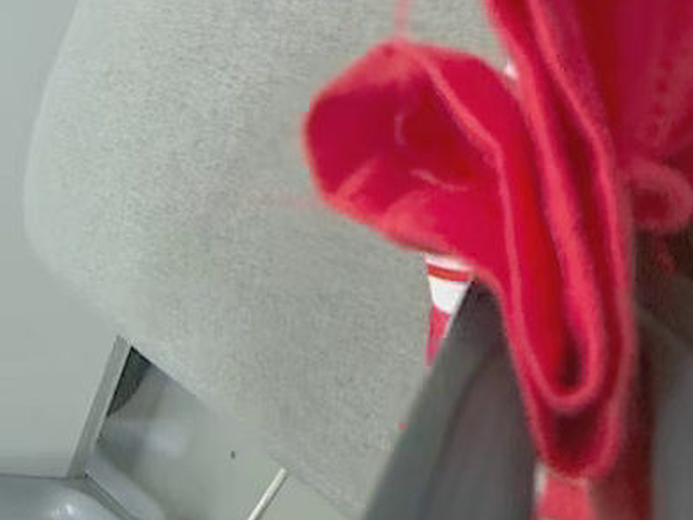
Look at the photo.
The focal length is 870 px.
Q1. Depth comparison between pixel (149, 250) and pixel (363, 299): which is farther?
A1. pixel (149, 250)

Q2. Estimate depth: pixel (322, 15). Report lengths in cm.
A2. 34.9 centimetres

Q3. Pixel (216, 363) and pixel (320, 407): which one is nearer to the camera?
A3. pixel (320, 407)

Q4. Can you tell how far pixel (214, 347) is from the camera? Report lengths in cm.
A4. 39.1 centimetres

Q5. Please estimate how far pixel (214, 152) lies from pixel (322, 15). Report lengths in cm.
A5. 8.8 centimetres

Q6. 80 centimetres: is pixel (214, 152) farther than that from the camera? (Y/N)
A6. N

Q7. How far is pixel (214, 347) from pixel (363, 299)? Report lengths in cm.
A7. 10.6 centimetres

